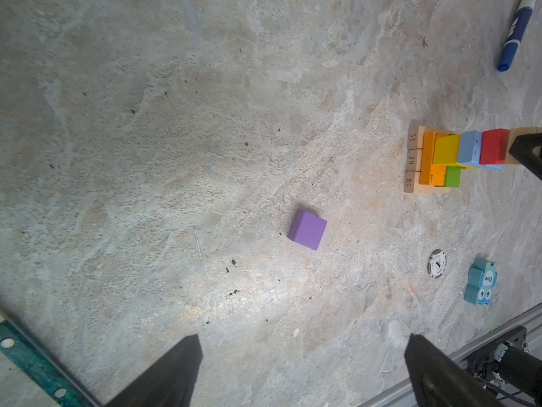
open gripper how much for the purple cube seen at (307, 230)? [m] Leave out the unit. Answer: 0.033
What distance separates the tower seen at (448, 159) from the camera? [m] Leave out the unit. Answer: 0.248
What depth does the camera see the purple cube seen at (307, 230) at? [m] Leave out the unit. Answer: 0.220
